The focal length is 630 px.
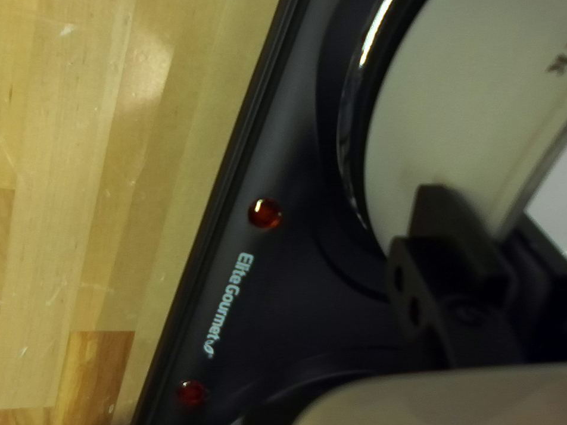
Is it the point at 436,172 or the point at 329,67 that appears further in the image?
the point at 329,67

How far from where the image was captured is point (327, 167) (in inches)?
9.42

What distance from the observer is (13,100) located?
23.8 cm

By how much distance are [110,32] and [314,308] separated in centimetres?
14.2

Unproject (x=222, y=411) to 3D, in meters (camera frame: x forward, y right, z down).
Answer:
(0.289, -0.028, 0.093)

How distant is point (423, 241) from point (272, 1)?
0.500ft

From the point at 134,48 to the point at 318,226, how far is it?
10.1 cm

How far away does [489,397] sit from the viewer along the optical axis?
0.253 feet

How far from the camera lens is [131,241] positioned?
29.5 cm

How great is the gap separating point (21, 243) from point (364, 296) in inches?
6.11

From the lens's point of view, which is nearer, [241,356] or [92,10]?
[92,10]

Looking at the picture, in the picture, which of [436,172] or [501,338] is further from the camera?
[436,172]

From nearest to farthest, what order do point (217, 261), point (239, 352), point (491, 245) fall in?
point (491, 245), point (217, 261), point (239, 352)

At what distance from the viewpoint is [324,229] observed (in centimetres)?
25.6

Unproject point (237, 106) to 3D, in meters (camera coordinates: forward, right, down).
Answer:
(0.282, -0.021, -0.047)

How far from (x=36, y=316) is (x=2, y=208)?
2.52 inches

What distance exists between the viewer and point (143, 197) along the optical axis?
286 millimetres

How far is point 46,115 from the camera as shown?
247 millimetres

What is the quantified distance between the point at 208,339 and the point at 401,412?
20.0 centimetres

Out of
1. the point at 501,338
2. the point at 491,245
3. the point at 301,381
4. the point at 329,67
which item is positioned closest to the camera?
the point at 501,338

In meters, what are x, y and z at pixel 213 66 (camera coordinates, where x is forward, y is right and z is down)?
(0.267, -0.030, -0.061)

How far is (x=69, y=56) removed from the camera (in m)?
0.24

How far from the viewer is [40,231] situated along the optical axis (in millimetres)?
272
